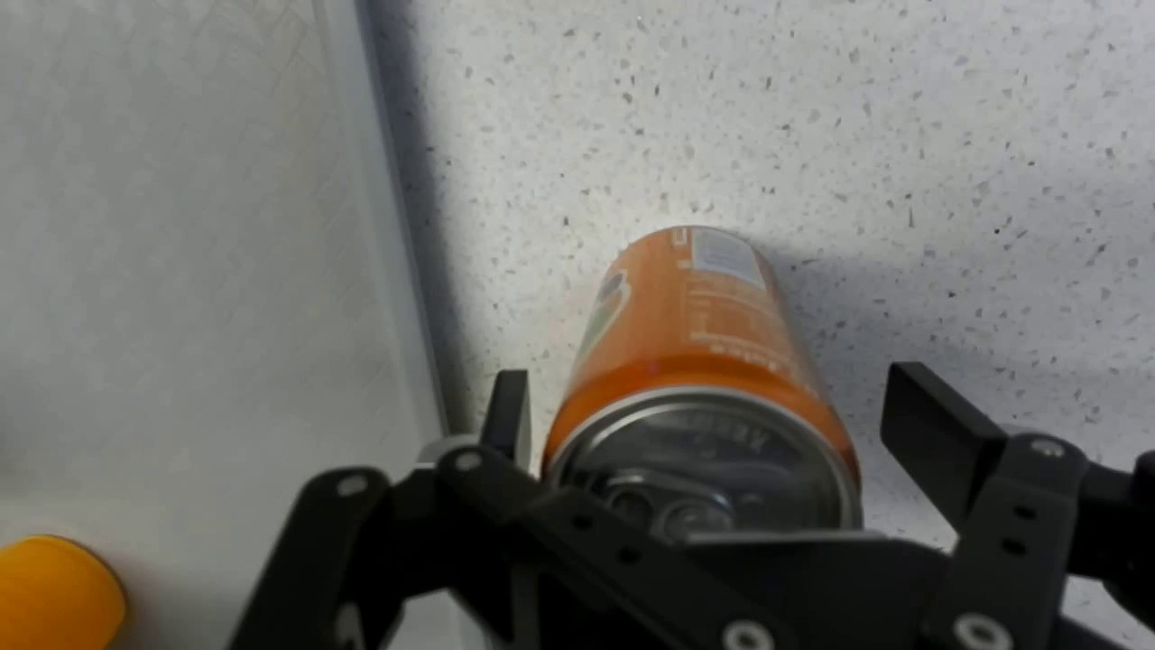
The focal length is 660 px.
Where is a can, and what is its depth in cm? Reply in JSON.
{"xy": [699, 436], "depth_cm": 11.5}
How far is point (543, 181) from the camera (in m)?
0.198
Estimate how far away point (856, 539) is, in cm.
9.5
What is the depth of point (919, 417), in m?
0.142
